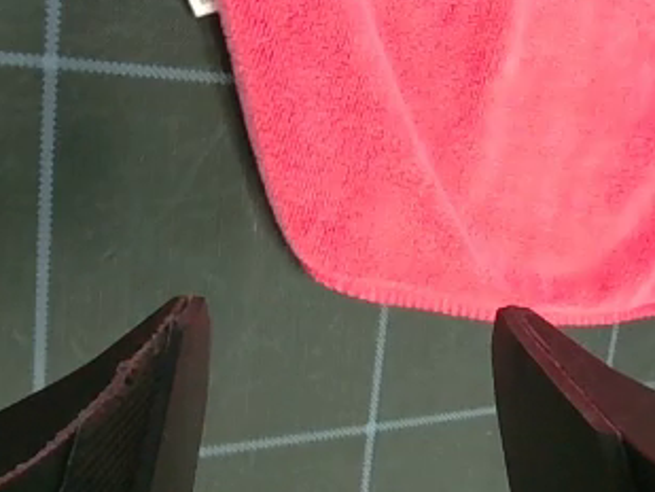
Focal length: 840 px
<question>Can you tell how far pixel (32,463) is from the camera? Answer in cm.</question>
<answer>~8.4 centimeters</answer>
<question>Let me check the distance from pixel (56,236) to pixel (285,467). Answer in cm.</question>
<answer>~10.2 centimeters</answer>
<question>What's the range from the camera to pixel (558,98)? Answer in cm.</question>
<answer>~28.2 centimeters</answer>
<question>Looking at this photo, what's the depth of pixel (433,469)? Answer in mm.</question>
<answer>~291 millimeters</answer>
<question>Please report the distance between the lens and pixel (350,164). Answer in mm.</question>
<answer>~239 millimeters</answer>
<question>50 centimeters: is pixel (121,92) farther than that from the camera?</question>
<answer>Nope</answer>
